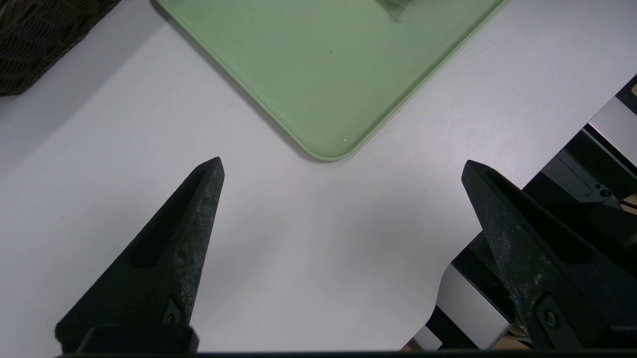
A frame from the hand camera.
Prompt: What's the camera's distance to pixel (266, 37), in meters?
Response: 0.316 m.

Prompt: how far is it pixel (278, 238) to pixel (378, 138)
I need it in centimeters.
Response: 13.7 cm.

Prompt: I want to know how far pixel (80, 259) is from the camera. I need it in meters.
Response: 0.309 m.

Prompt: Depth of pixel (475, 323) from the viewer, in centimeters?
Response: 39.7 cm.

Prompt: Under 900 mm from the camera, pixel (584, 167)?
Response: Yes.

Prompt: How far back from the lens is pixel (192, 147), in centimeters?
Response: 31.4 cm.

